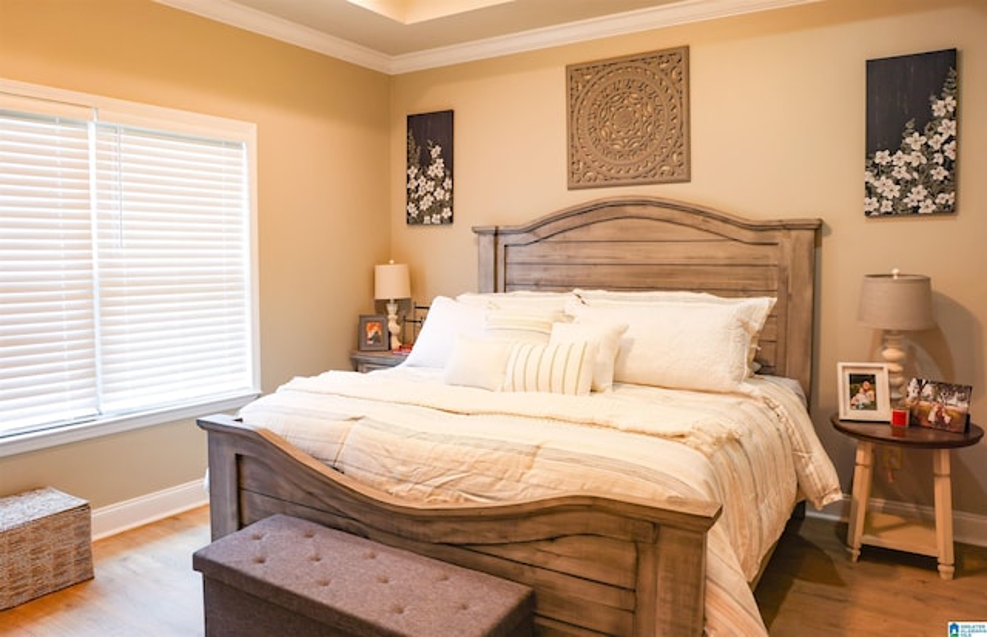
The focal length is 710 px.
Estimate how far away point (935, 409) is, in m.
2.918
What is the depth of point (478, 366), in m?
3.008
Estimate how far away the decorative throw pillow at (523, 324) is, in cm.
328.1
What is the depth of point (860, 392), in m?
3.045
